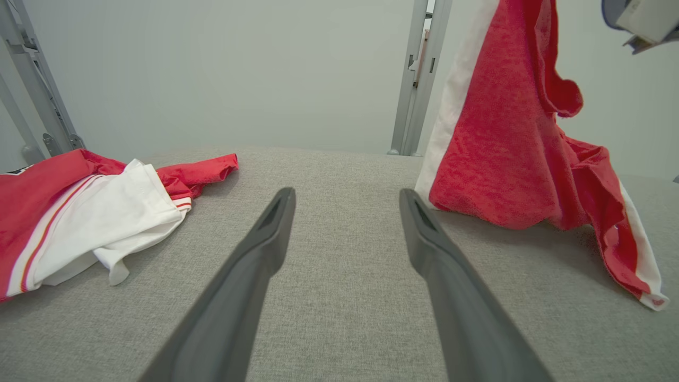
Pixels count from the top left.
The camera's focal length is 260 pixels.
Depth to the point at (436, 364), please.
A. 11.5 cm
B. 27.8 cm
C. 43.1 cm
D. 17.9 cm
D.
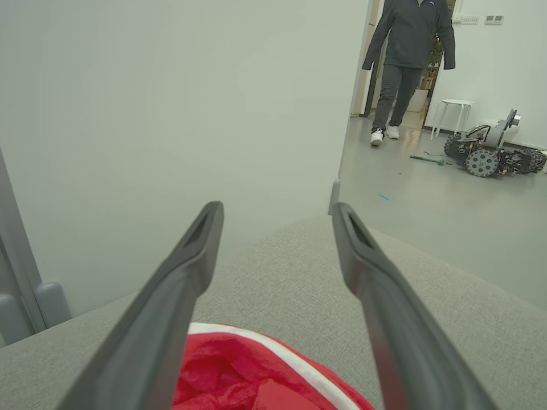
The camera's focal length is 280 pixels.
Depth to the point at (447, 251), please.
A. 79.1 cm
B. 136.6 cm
B.
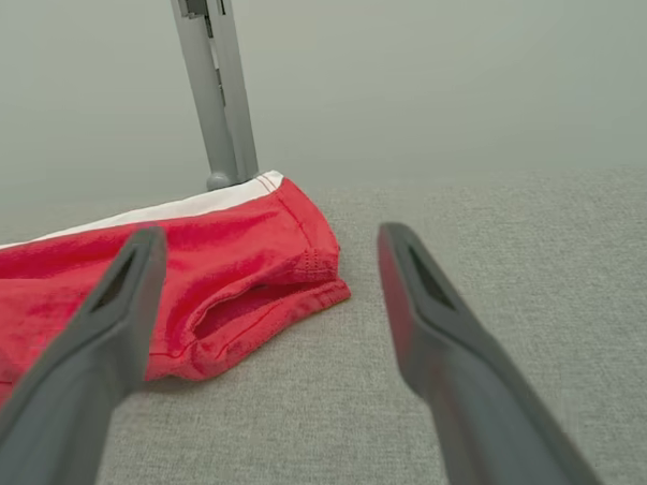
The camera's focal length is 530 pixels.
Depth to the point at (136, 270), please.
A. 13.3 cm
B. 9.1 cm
B.
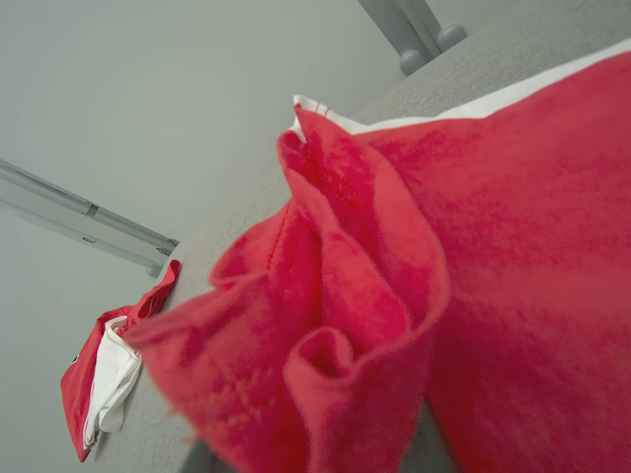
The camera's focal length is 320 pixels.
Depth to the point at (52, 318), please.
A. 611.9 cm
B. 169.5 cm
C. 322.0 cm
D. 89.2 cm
D.
